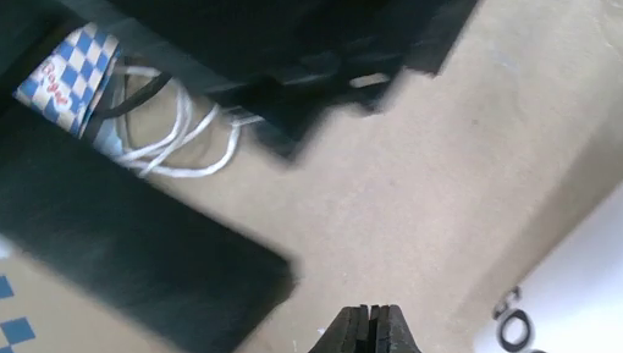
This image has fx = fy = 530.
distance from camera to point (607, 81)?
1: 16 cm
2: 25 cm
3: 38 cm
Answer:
2
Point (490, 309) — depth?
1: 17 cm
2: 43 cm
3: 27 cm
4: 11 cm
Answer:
3
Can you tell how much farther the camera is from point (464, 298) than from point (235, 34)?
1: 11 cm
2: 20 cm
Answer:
2
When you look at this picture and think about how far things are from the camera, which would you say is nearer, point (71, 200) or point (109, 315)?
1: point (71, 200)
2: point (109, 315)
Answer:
1
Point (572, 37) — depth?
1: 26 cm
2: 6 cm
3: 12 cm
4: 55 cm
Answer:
1
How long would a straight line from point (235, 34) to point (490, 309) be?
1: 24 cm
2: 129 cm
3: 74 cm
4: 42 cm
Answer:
1
